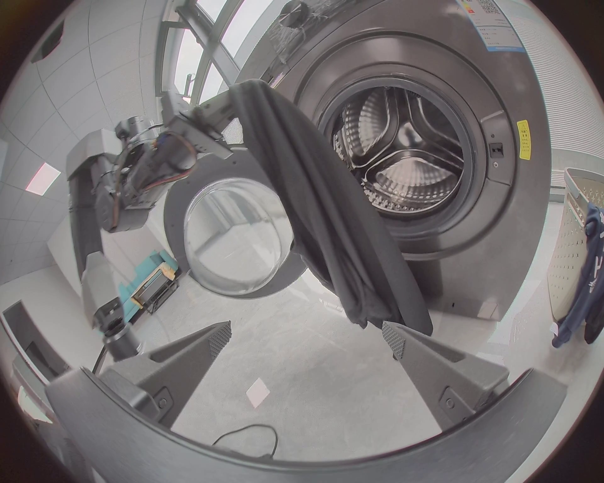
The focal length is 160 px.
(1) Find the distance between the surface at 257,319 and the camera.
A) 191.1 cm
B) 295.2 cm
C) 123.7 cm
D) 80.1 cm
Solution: D
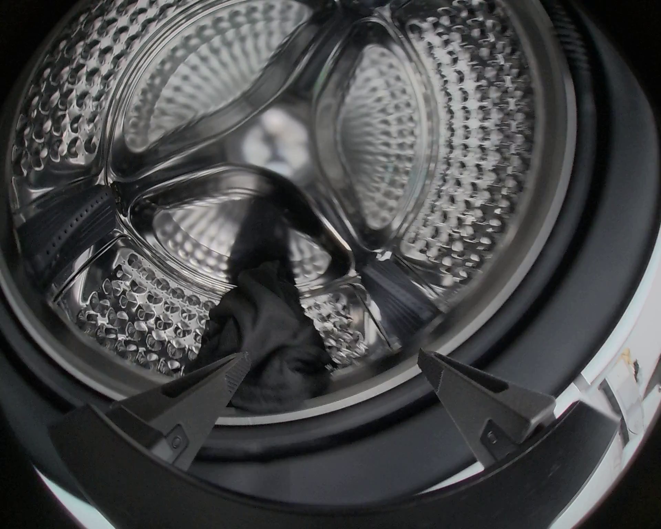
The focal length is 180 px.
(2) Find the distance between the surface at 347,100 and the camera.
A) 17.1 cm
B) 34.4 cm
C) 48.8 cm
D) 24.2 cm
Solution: A
